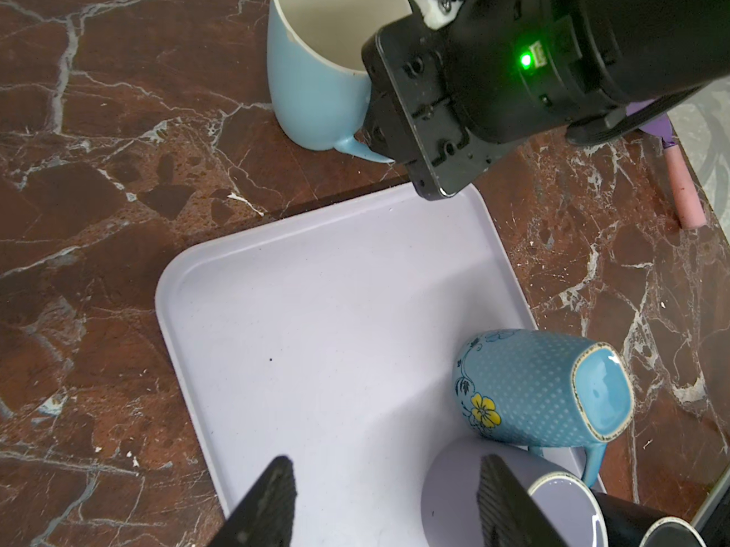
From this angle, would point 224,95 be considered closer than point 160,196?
No

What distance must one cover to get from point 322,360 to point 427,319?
0.301ft

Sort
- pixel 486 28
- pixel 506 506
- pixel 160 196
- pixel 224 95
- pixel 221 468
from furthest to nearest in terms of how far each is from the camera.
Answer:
1. pixel 224 95
2. pixel 160 196
3. pixel 221 468
4. pixel 486 28
5. pixel 506 506

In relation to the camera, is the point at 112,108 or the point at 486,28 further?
the point at 112,108

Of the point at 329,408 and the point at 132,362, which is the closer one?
the point at 132,362

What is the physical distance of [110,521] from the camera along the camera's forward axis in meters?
0.217

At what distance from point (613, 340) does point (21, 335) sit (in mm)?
478

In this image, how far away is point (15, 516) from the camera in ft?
0.674

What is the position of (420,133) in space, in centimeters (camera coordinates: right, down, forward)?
(2.2, -5.1, 14.5)

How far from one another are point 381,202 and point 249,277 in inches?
4.66

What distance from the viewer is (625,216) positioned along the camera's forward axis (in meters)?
0.427

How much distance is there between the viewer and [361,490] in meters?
0.261

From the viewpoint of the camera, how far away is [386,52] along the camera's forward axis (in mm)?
136

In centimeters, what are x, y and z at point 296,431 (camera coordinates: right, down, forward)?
(-4.4, 9.8, 25.5)

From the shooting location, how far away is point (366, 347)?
283mm

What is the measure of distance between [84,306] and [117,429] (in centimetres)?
7.0

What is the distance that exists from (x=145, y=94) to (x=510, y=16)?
25.3cm

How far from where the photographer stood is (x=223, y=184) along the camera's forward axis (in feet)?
0.900

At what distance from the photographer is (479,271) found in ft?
1.091

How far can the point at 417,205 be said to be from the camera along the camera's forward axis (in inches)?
12.76

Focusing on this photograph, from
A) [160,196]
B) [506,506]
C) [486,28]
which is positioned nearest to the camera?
[506,506]

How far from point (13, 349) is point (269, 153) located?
18.7 centimetres

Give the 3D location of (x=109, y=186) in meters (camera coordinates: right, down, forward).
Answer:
(-0.162, -0.052, 0.250)
